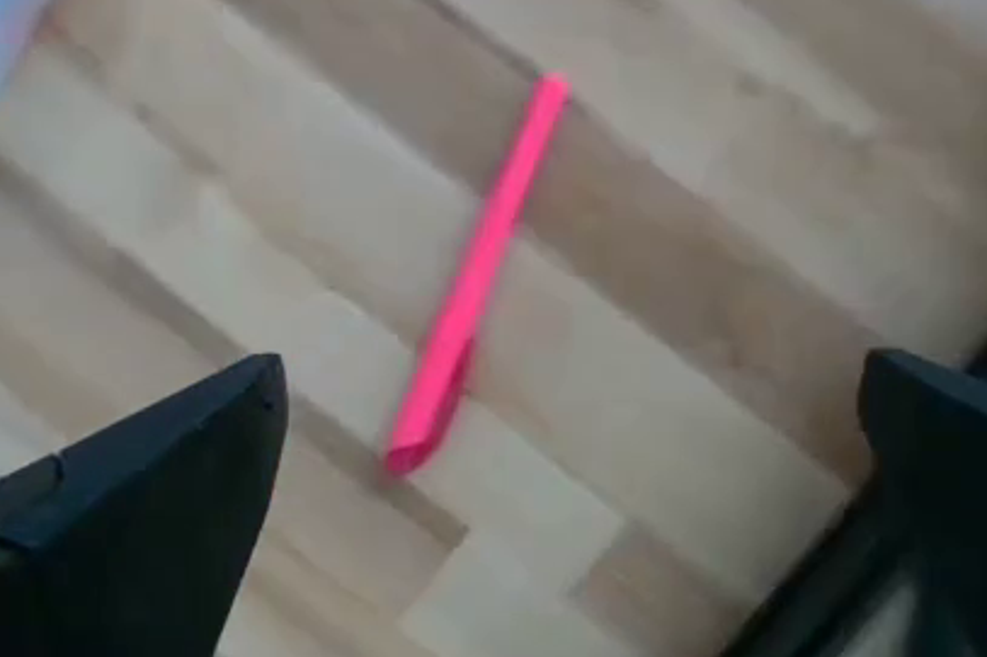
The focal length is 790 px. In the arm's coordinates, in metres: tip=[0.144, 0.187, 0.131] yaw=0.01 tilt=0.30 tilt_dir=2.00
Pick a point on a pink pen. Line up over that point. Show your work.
Pink pen: at (476, 284)
Spot straight below the gripper: (600, 269)
Offset right in the picture: about -0.040 m
Offset up in the picture: about -0.005 m
Picture right, in the arm's axes = (cos(yaw), sin(yaw)) = (cos(0.01), sin(0.01)) = (1.000, 0.010)
Picture up, in the arm's axes = (-sin(yaw), cos(yaw)) = (-0.010, 1.000)
Move = offset right * picture right + offset up * picture up = -0.040 * (1.000, 0.010) + (-0.005) * (-0.010, 1.000) = (-0.040, -0.005) m
Goal = tip + move = (0.144, 0.187) + (-0.040, -0.005) = (0.104, 0.182) m
Distance to move = sqrt((-0.040)^2 + (-0.005)^2) = 0.040 m
Lined up already (within 0.02 m)? 0.040 >= 0.02, so no
